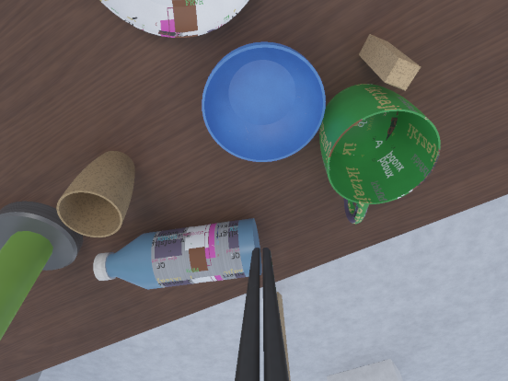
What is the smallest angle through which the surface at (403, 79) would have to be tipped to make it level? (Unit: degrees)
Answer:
about 0 degrees
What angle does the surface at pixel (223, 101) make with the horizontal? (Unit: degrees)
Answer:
about 39 degrees
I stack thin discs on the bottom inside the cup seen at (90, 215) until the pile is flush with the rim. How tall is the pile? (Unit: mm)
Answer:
about 69 mm
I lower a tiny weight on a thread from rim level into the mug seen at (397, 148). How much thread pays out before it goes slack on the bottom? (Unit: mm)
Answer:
about 65 mm
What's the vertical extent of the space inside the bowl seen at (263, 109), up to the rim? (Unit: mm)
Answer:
about 31 mm
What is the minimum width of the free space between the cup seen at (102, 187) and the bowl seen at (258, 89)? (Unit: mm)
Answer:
about 86 mm
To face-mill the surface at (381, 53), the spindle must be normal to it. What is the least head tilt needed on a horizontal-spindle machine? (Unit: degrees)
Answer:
about 0 degrees
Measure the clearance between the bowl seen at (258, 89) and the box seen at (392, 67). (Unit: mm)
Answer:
about 36 mm
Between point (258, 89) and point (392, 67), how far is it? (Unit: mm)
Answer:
about 108 mm
